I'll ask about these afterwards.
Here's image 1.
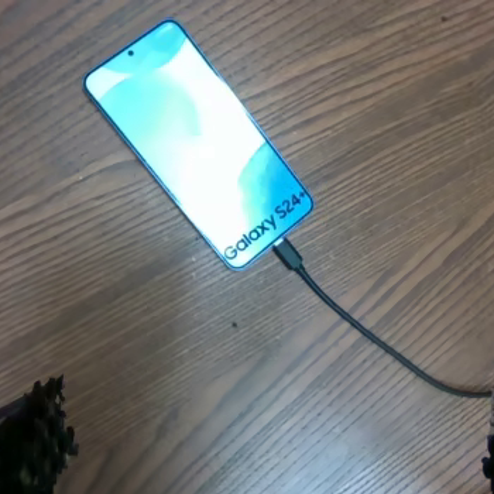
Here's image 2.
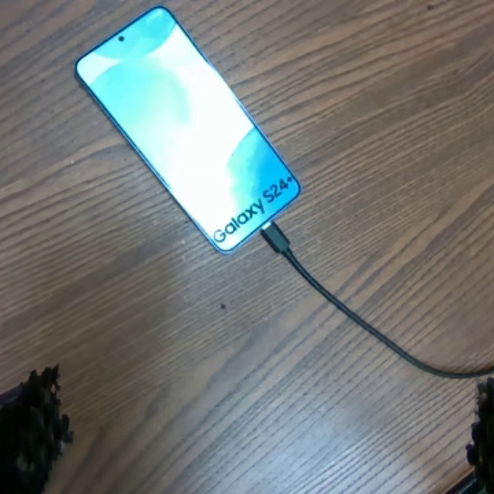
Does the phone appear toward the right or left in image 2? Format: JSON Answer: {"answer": "left"}
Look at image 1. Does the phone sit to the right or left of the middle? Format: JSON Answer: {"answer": "left"}
